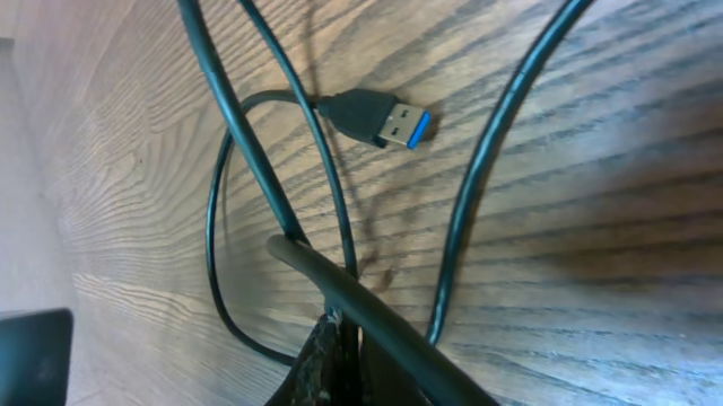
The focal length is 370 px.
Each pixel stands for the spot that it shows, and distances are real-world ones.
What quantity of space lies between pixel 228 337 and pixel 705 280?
246 millimetres

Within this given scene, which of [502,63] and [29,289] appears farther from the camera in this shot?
[29,289]

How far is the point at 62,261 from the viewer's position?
2.094 ft

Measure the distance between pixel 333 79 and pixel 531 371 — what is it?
119 mm

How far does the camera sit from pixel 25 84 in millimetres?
576

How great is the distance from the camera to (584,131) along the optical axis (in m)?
0.089

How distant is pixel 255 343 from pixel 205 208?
0.090 meters

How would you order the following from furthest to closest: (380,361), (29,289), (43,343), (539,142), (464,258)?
(29,289) > (43,343) > (464,258) > (539,142) > (380,361)

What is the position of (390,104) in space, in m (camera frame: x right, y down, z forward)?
(0.010, -0.030, 0.115)

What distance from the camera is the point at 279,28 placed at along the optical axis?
0.154m

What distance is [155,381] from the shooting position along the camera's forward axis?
1.307 feet

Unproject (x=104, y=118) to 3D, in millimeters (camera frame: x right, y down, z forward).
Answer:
(-238, -77, 340)

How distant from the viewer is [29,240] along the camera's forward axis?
61.3 centimetres

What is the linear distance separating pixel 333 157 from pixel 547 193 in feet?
0.262

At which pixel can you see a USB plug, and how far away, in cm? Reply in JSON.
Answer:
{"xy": [386, 120], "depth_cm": 11.6}

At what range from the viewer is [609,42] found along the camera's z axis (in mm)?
82

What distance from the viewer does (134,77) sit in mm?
270

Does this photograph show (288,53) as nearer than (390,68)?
No
